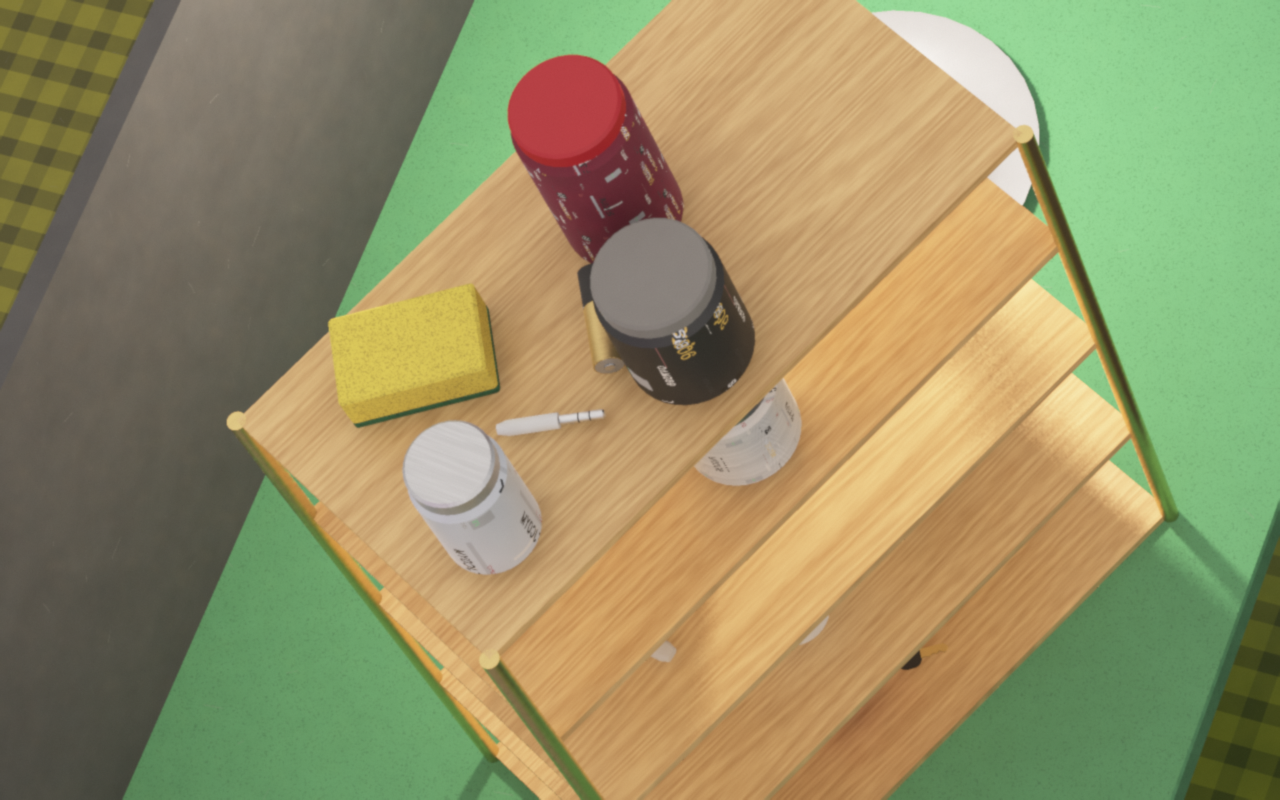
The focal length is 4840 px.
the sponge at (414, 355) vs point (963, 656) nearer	sponge at (414, 355)
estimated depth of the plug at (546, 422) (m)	3.05
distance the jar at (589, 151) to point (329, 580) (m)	0.85
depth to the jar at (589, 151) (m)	2.97
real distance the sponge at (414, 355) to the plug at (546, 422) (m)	0.10
